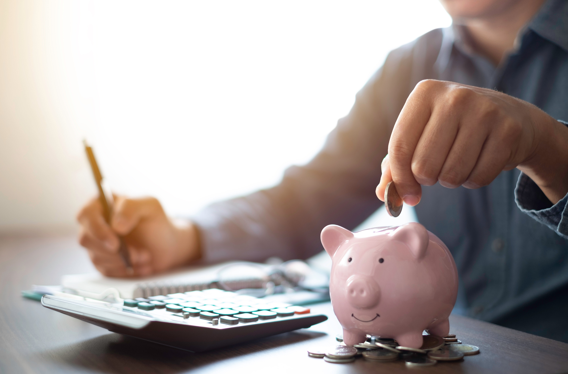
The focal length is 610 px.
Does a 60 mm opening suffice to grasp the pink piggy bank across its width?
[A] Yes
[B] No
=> B
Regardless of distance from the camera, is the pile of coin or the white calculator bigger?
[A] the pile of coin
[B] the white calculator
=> B
